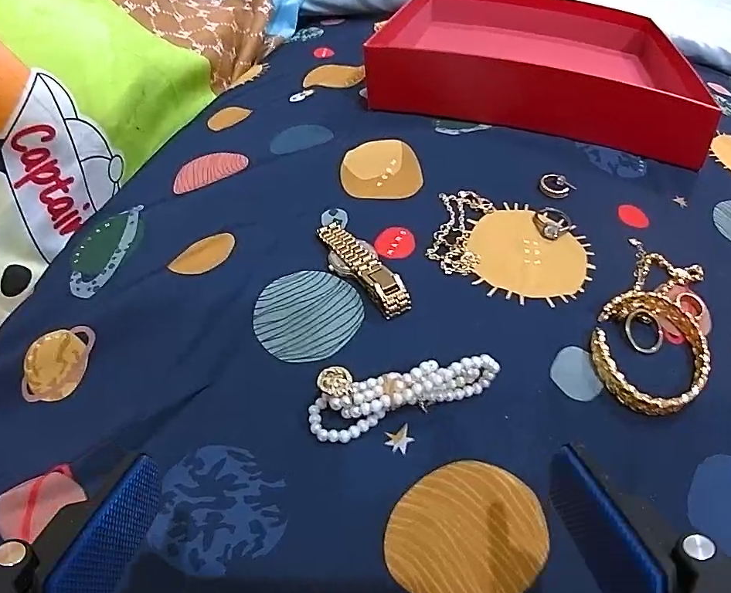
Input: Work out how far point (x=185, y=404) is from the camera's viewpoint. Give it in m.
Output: 0.176 m
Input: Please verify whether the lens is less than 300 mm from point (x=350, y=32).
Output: nope
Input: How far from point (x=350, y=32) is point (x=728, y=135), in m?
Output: 0.381 m
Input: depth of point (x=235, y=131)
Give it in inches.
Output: 12.4 in
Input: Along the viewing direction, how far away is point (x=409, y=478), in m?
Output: 0.154 m
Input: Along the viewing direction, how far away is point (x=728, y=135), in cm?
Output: 29.7 cm
